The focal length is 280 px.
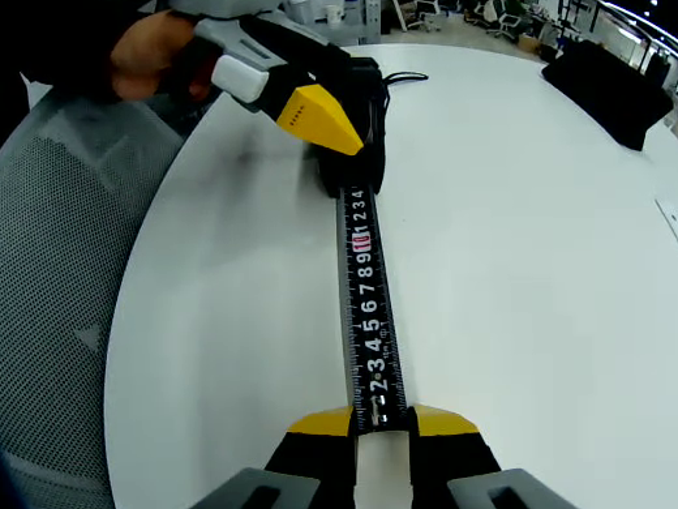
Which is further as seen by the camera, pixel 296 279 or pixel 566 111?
pixel 566 111

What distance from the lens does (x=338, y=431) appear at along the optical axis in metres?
0.081

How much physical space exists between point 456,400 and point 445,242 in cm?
9.4

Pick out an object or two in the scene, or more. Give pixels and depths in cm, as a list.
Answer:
- case [355, 102]: 14.8 cm

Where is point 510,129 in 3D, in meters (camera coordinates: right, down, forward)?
(0.172, -0.136, 0.228)

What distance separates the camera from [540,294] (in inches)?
5.31

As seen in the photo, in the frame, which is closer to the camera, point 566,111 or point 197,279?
point 197,279

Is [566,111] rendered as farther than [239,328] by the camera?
Yes

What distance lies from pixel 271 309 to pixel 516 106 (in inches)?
13.87

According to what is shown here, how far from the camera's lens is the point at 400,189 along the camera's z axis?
19.1cm

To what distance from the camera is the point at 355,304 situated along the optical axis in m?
0.136

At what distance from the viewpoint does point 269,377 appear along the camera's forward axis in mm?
134

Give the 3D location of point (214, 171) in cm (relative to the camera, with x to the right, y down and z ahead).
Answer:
(-12.1, -8.0, 24.0)

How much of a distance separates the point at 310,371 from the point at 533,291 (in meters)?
0.138

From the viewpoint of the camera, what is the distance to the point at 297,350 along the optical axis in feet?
0.459

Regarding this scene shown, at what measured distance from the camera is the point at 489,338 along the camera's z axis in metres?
0.127

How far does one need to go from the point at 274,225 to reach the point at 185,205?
102 mm

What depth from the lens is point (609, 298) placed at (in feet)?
0.400
